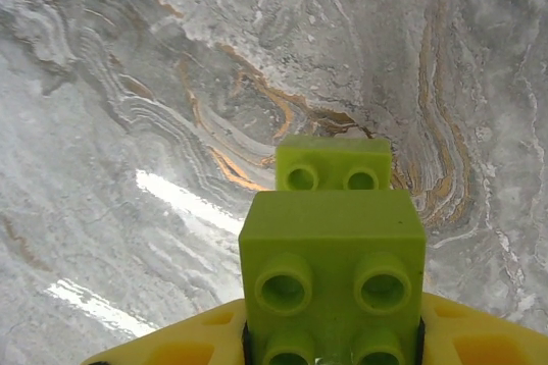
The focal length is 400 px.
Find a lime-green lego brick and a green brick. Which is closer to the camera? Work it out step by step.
Lime-green lego brick: pixel (311, 162), depth: about 10.8 cm
Green brick: pixel (332, 259), depth: about 6.9 cm
Compare the depths: 6.9 < 10.8
Closer to the camera: green brick
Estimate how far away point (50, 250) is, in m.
0.194
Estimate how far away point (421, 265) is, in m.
0.070
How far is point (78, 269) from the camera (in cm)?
19.6
